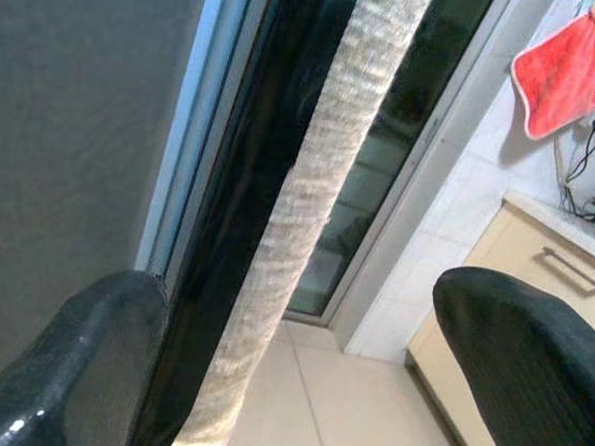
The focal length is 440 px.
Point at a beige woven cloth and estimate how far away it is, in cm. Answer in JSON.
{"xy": [390, 8], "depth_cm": 8.6}
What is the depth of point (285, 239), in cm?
10.8
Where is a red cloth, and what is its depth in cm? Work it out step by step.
Pixel: (558, 76)
Edges: (544, 41), (584, 115)
Apparent size = sqrt((584 - 544)**2 + (115 - 41)**2) = 84 px
True size ~ 19.5 cm
Distance = focal length * true size / apparent size = 440 * 19.5 / 84 = 102.1 cm
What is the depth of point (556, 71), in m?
0.947
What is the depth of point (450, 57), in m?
1.059
